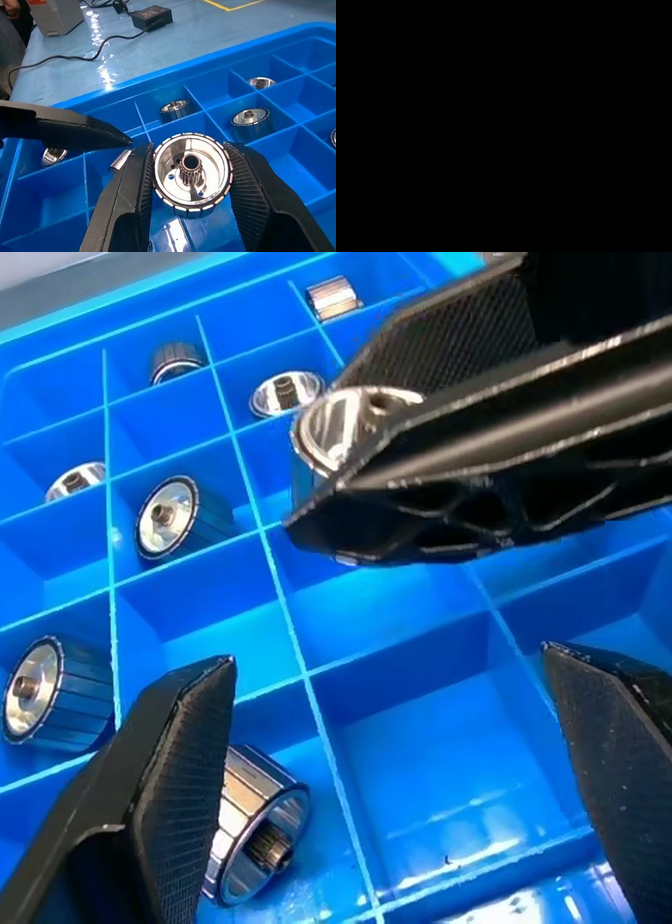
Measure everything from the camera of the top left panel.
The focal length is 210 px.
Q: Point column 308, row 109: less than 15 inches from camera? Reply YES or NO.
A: YES
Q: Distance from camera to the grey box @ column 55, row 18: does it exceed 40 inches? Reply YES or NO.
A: NO
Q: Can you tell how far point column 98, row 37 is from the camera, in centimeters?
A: 50.2 centimeters
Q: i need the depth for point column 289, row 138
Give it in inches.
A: 6.7 inches
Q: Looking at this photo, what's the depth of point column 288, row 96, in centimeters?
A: 21.5 centimeters
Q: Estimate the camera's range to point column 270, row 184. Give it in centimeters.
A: 6.8 centimeters
